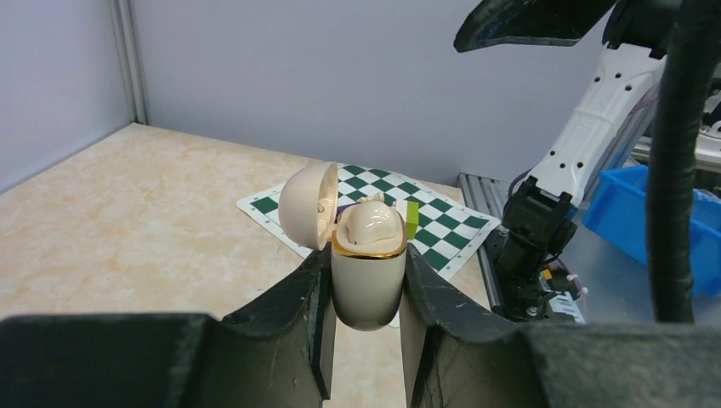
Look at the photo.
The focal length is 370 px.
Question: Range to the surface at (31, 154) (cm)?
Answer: 58.4 cm from the camera.

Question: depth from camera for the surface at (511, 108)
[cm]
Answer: That's 74.2 cm.

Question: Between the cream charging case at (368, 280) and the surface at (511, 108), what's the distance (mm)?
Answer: Around 736 mm.

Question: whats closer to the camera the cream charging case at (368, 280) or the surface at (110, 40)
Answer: The cream charging case at (368, 280), I think.

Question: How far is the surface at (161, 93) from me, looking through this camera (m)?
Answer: Close to 0.791 m.

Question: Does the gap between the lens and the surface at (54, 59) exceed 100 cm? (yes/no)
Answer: no

